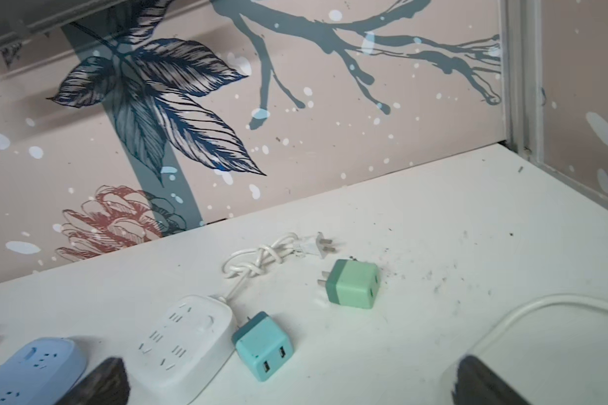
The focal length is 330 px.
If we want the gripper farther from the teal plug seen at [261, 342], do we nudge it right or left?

Right.

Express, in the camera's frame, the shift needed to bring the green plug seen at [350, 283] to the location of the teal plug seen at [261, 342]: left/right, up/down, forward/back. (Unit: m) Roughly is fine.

Left: 0.09m, down: 0.04m, back: 0.03m.

